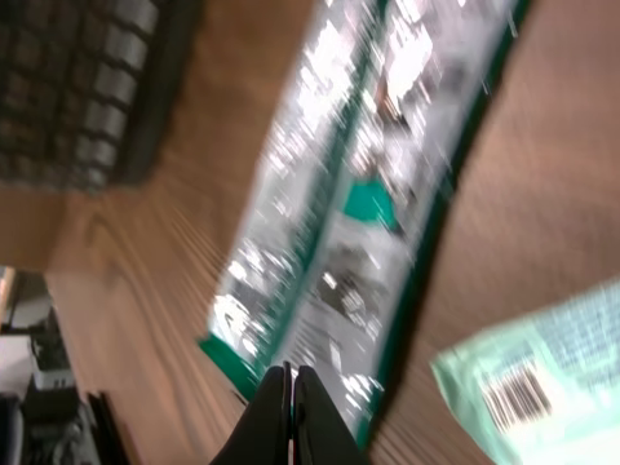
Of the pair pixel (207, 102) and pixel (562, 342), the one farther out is pixel (207, 102).
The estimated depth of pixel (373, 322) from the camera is 201mm.
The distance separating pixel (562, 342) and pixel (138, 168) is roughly 424mm.
